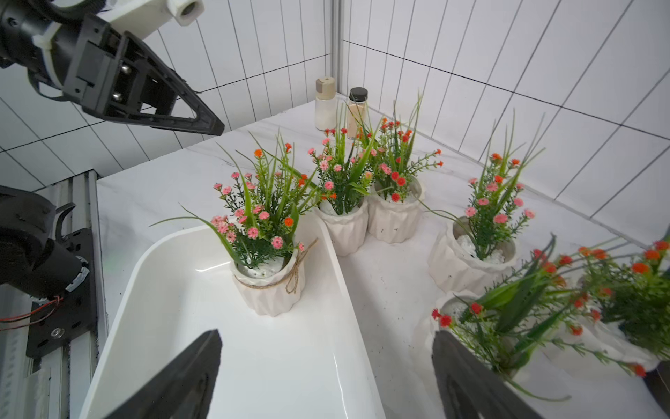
Forward gap along the gripper's pointing direction between gripper tips and the potted gypsophila @ 266,199? A rough figure will do. roughly 18 cm
hmm, the pot @ 459,272... left of my hand or right? right
How far does the potted gypsophila @ 266,199 sit to either side of the jaws? A rough figure will do. left 7 cm
